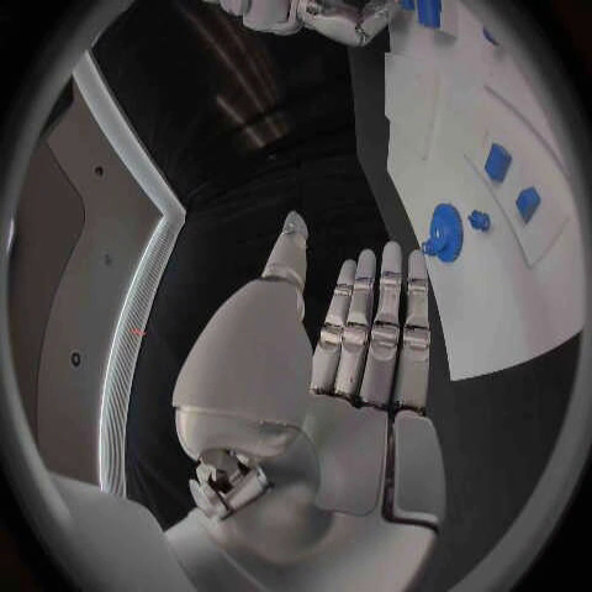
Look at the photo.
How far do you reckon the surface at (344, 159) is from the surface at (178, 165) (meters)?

My estimate is 1.545 meters.

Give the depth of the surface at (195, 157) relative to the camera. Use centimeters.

Its depth is about 115.1 centimeters.

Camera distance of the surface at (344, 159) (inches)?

I'd say 40.4 inches.

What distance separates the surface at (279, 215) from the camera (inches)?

39.8 inches or so.

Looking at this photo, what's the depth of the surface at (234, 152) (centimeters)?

Looks like 112.8 centimeters.

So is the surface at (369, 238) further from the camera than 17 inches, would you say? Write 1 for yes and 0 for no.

1

